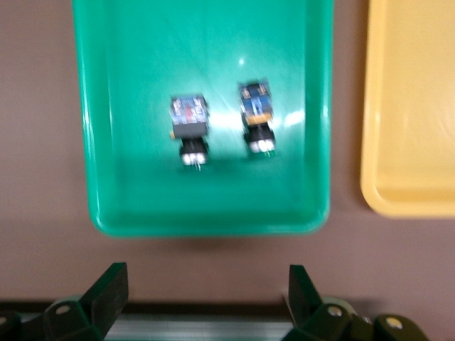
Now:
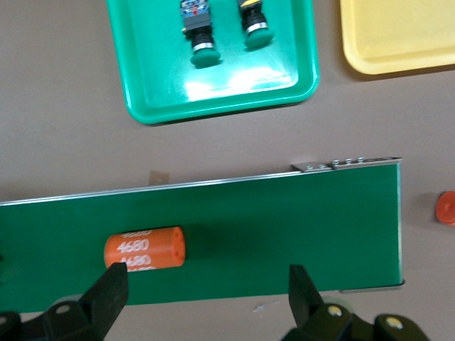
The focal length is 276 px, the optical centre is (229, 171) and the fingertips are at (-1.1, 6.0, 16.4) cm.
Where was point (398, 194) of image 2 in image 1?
out of view
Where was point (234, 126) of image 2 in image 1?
[221, 250]
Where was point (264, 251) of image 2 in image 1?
out of view
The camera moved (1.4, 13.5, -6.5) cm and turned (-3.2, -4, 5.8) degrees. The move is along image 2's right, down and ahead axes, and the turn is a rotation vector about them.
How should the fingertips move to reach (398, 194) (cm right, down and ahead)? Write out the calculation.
Same point in image 1: out of view, so can't triangulate
Depth ~ 32.0 cm
Right of the camera ~ 19.8 cm
Down from the camera ~ 2.7 cm
Offset = (right, down, depth) - fingertips = (19.8, 2.7, 32.0) - (-1.1, 6.0, 16.4) = (20.9, -3.3, 15.6) cm
Between the fingers? no
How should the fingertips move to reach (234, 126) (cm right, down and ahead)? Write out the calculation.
Same point in image 1: (221, 250)
Lens distortion: small
With the camera's turn undone = (221, 250) rotated by (3.2, 4, -5.8) degrees = (247, 233)
Parallax in y = 233 - 126 = 107 px
Pixels from centre = 233 - 171 = 62 px
Depth = (focal length * move down - pixels from centre * move ahead) / parallax = (276 * 13.5 - 62 * (-6.5)) / 107 = (3726 - (-403)) / 107 = 4129 / 107 = 38.6 cm
Right of the camera = (x - centre x) * depth / focal length = (234 - 229) * 38.6 / 276 = 0.7 cm
Down from the camera = (y - centre y) * depth / focal length = (126 - 171) * 38.6 / 276 = -6.3 cm
Offset = (right, down, depth) - fingertips = (0.7, -6.3, 38.6) - (-1.1, 6.0, 16.4) = (1.8, -12.3, 22.2) cm
Between the fingers? no
